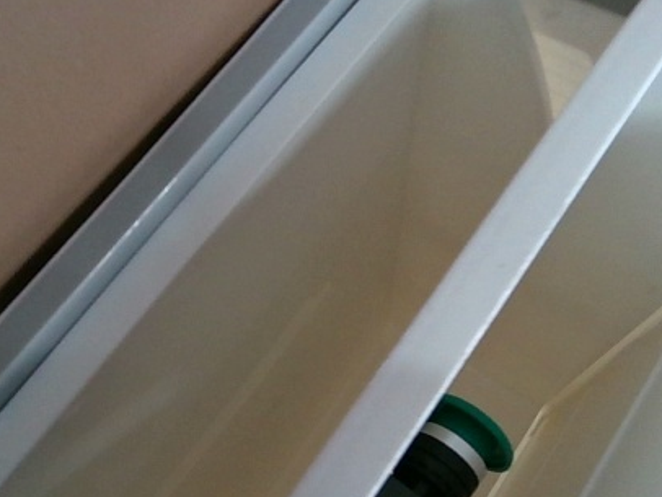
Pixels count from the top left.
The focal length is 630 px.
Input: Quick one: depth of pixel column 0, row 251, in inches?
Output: It's roughly 5.0 inches from the lens.
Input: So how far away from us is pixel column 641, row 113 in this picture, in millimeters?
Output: It's about 207 millimeters away.
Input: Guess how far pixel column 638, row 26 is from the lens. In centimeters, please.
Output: 16.4 centimeters.
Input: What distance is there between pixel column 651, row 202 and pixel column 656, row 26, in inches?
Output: Somewhere around 3.3 inches.
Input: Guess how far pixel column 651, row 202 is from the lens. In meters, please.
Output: That's 0.231 meters.
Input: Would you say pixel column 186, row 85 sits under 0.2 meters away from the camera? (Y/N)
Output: Y
